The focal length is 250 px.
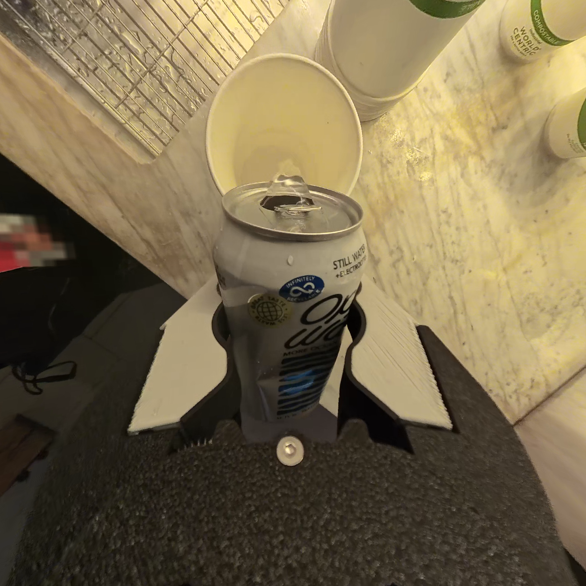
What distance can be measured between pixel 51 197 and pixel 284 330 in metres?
0.399

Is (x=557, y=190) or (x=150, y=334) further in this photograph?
(x=150, y=334)

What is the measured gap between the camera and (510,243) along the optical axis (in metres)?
0.297

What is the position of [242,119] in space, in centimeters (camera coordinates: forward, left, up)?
(14.6, 3.0, 10.3)

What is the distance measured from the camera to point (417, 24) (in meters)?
0.135

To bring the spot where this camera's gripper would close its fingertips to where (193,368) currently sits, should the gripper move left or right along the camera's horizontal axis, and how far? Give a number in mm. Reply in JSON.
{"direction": "left", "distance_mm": 30}

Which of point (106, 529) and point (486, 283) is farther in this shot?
point (486, 283)

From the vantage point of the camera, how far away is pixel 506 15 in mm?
223

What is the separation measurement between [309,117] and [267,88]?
2.9 cm

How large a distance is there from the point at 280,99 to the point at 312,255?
12.2 centimetres

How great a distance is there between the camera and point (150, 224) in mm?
239

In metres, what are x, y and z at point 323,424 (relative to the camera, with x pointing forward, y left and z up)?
(0.579, -0.071, -0.309)

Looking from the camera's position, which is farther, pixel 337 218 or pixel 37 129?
pixel 37 129

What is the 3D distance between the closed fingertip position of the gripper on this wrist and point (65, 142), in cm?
23.6

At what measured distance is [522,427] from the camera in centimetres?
37.2

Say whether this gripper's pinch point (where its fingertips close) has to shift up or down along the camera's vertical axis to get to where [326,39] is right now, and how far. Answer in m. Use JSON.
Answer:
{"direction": "up", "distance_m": 0.177}

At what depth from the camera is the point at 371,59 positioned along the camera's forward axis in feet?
0.543

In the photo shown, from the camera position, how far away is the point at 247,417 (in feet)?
0.442

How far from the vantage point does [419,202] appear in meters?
0.269

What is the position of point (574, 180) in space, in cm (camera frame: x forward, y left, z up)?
(28.5, -32.6, 13.1)

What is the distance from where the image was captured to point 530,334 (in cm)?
34.0

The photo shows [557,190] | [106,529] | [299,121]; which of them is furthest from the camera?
[557,190]

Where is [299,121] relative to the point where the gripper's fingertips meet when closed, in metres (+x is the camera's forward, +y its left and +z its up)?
(0.005, -0.004, 0.095)

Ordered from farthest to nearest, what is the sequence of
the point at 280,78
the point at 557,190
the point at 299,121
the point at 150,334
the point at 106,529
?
the point at 150,334
the point at 557,190
the point at 299,121
the point at 280,78
the point at 106,529

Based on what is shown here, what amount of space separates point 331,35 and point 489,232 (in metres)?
0.259

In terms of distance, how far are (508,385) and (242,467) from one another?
0.463m

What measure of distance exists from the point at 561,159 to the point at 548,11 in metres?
0.147
